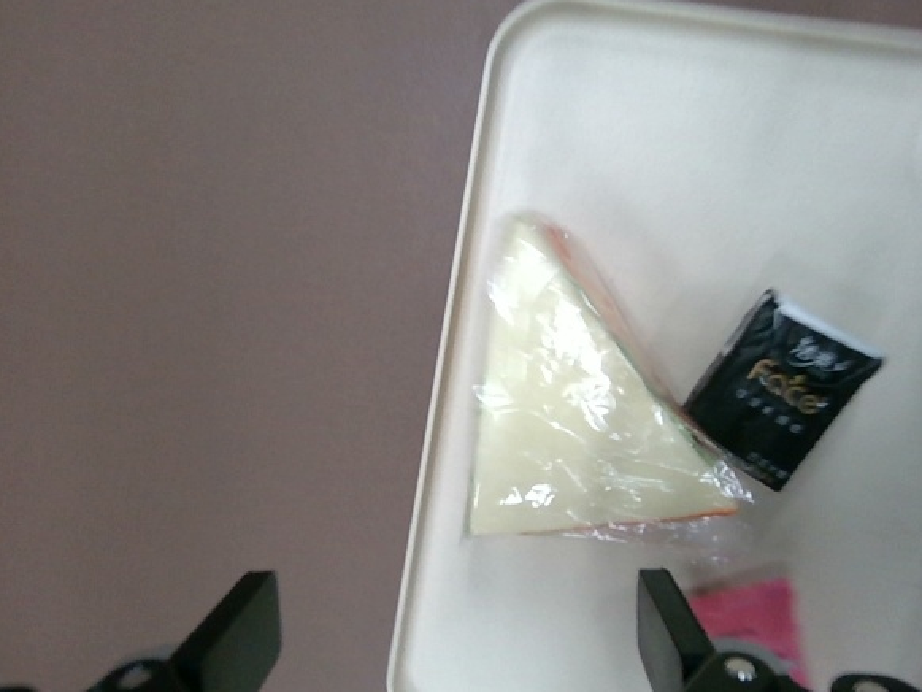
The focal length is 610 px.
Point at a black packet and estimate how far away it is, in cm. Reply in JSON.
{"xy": [786, 372], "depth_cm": 24.9}
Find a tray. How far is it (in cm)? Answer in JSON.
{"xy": [726, 154], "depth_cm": 26.8}
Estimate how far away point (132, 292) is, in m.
0.331
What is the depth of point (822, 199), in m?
0.264
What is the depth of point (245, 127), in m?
0.305
